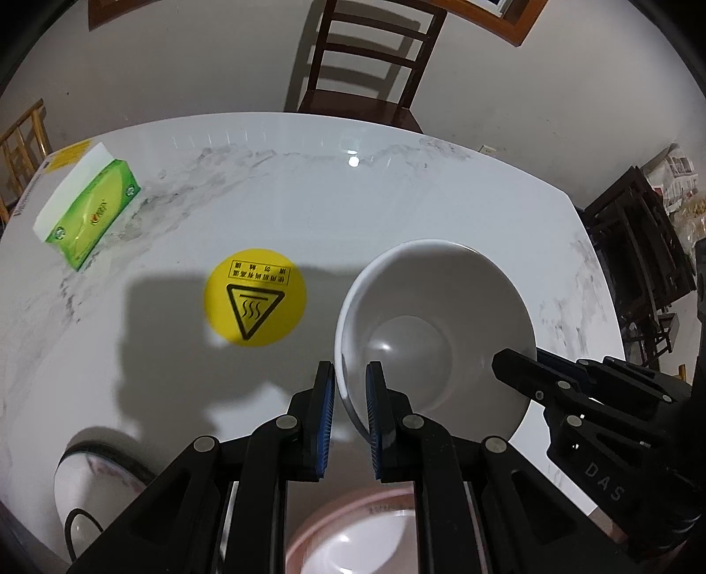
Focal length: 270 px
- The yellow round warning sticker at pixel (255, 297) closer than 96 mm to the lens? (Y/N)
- N.
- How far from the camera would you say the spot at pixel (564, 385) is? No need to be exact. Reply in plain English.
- It's roughly 90 mm from the lens.
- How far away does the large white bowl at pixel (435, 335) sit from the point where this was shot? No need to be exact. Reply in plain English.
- I'd estimate 171 mm.
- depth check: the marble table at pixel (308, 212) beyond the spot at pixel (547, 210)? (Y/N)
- N.
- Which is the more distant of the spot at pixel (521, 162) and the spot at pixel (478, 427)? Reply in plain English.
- I think the spot at pixel (521, 162).
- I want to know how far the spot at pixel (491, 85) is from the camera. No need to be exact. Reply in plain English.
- About 714 mm.
